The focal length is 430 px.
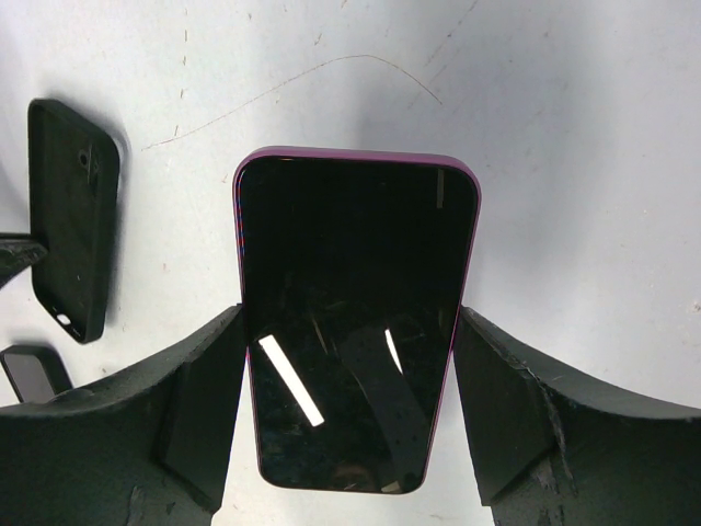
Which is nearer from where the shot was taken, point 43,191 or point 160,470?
point 160,470

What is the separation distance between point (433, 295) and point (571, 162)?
7.1 cm

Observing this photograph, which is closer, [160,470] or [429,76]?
[160,470]

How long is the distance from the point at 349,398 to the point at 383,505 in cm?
12.8

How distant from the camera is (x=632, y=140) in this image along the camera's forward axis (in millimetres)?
141

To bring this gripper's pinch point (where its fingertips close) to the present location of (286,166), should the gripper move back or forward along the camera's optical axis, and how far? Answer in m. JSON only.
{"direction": "back", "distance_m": 0.029}

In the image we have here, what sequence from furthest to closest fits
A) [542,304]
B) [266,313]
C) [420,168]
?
1. [542,304]
2. [266,313]
3. [420,168]

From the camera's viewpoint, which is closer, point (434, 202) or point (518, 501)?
point (518, 501)

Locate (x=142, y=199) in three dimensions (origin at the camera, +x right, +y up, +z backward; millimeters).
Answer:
(-125, 39, -249)

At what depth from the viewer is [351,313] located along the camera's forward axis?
0.462 feet

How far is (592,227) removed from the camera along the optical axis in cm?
15.4

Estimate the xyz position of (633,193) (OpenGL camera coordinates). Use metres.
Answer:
(0.095, 0.025, -0.145)

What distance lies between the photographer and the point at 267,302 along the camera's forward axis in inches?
5.55

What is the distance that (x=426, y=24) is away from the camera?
0.512ft

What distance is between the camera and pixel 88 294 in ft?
0.945

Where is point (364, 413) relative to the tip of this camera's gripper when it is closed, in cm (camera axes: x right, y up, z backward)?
(0.4, -3.8, -1.0)

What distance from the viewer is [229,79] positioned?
19.9 centimetres

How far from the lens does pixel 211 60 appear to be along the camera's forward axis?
20.0 centimetres

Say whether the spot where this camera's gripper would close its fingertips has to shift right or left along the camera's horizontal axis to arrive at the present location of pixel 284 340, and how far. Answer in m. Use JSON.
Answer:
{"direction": "left", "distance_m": 0.023}

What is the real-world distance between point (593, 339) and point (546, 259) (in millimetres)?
37

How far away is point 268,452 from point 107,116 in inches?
7.98

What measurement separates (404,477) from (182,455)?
11.3 centimetres

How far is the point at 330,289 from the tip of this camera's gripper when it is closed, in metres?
0.017

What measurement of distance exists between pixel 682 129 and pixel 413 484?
162 millimetres

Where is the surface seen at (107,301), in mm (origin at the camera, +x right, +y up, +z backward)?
(-174, -25, -298)

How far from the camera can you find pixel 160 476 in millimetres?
80

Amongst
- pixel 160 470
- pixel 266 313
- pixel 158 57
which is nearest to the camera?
pixel 160 470
